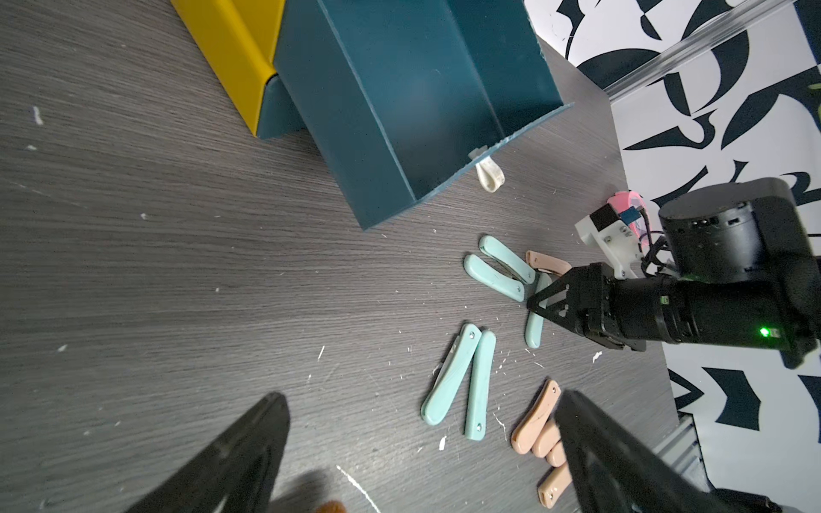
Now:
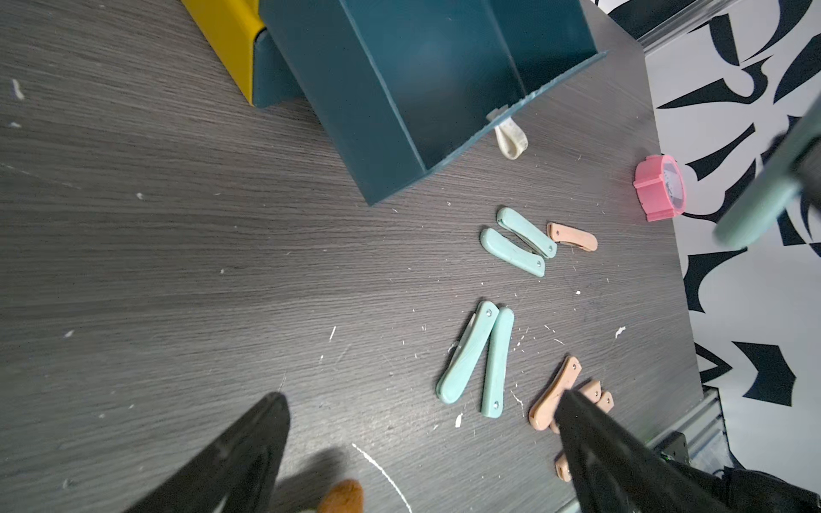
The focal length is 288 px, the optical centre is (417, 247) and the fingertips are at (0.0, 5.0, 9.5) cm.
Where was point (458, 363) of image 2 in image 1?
[442, 384]
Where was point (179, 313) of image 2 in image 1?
[172, 330]
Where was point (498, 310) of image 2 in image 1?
[481, 333]
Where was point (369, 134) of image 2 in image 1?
[366, 168]
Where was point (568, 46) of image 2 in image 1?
[538, 98]
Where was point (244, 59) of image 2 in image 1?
[253, 98]
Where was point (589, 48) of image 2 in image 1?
[556, 100]
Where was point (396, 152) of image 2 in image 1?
[388, 182]
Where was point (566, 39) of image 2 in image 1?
[536, 92]
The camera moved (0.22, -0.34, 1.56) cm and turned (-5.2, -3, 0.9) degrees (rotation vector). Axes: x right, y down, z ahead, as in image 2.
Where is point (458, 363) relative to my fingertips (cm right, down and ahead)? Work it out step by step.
In image 1: (442, 384)
Lens distortion: small
With the camera's turn undone = (442, 384) rotated by (5.2, 3, -0.9) degrees = (458, 353)
Disparity in y = 353 - 363 = -10 px
Pixels from centre = 353 - 247 = 106 px
Depth = (focal length * move down - pixels from centre * move ahead) / disparity = (288 * (-0.34) - 106 * 1.56) / (-10) = (-97.92 - 165.36) / (-10) = -263.28 / (-10) = 26.3 cm
Right of the camera ~ 3.8 cm
Down from the camera ~ 10.0 cm
From the fingertips = (right, down, depth) - fingertips = (3.8, 10.0, 26.3) - (0.0, 5.0, 9.5) = (3.8, 5.0, 16.8) cm
Between the fingers? no
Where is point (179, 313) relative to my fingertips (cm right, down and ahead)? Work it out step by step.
In image 1: (172, 330)
Lens distortion: small
With the camera's turn undone = (172, 330) rotated by (5.2, 3, -0.9) degrees = (203, 303)
Disparity in x = 203 - 179 = 24 px
Pixels from centre = 203 - 417 = -214 px
Depth = (focal length * move right - pixels from centre * move ahead) / disparity = (288 * 0.22 - (-214) * 1.56) / 24 = (63.36 - (-333.84)) / 24 = 397.2 / 24 = 16.6 cm
Right of the camera ~ -13.8 cm
Down from the camera ~ 3.6 cm
From the fingertips = (right, down, depth) - fingertips = (-13.8, 3.6, 16.6) - (0.0, 5.0, 9.5) = (-13.8, -1.4, 7.1) cm
Between the fingers? no
